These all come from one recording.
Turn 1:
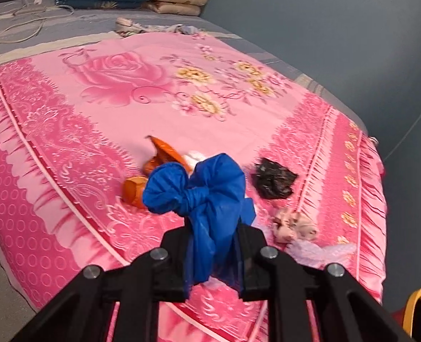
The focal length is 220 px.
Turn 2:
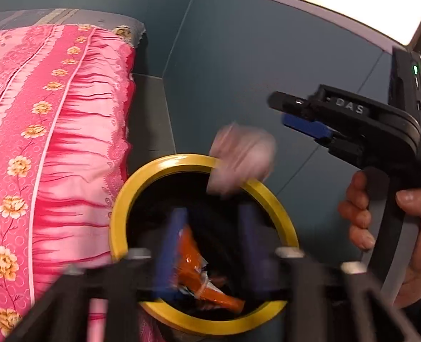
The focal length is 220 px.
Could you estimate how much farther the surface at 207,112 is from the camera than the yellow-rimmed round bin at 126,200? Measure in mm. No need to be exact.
617 mm
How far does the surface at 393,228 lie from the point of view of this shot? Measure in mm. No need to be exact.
118 mm
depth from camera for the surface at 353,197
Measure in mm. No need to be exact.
157 mm
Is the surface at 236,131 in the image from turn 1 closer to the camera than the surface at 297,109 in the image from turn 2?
No
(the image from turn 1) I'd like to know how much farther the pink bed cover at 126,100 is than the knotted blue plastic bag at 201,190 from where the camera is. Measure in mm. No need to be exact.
319 mm
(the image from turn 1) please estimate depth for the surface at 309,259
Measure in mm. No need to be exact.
286 mm
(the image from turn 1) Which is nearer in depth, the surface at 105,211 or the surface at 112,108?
The surface at 105,211
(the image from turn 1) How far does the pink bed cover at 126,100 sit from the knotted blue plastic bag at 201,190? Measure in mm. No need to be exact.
395 mm
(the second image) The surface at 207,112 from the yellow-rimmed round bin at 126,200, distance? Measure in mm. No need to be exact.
681 mm
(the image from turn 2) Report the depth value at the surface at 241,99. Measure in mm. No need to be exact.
650 mm
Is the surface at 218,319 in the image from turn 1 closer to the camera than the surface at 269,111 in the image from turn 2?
Yes
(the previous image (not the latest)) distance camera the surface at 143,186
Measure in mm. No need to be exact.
271 mm
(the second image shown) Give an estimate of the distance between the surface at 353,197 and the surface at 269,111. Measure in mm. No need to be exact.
418 mm
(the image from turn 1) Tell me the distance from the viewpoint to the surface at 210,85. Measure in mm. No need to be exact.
623 mm
